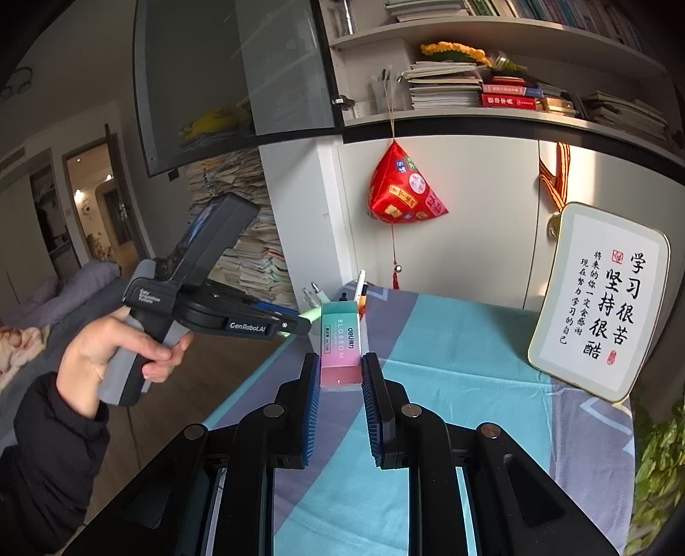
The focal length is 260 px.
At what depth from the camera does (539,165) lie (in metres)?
0.402

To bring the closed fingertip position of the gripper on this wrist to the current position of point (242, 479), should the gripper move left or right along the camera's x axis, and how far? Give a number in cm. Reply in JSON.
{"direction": "left", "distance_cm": 2.5}

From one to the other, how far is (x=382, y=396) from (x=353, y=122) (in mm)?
713

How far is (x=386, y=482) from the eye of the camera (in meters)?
0.220

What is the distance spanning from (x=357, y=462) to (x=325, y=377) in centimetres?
19.9

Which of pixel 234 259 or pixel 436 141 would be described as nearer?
pixel 436 141

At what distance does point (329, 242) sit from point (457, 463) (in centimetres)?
73.5

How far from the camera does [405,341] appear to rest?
0.405 meters

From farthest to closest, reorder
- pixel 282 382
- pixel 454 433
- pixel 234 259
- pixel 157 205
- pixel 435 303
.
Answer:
pixel 157 205 → pixel 234 259 → pixel 435 303 → pixel 282 382 → pixel 454 433

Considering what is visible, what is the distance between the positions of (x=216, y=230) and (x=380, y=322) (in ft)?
1.122

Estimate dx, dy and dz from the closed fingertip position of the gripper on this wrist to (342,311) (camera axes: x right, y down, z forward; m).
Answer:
(0.000, -0.026, 0.011)

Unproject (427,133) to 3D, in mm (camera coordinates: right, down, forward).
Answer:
(208, -379, 520)

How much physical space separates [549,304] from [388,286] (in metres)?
0.554

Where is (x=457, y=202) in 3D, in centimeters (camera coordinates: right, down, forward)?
(28.0, -21.5, 56.1)

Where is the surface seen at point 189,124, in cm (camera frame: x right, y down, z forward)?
(-26.1, -29.2, 33.4)

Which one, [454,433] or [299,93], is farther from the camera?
[299,93]

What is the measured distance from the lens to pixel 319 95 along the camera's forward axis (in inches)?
21.63

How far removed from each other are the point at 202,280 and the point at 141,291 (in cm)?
4.6

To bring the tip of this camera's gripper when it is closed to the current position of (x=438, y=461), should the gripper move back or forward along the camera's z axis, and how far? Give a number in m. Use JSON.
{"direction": "back", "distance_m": 0.073}

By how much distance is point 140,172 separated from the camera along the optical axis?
7.409ft

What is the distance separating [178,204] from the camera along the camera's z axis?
2.039 metres

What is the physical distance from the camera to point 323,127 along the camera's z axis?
23.01 inches

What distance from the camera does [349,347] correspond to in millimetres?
124

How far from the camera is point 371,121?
57.5 cm

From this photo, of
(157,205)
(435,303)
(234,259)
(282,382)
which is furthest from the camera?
(157,205)

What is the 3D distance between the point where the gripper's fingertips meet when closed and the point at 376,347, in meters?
0.286

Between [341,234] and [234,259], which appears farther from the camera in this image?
[234,259]
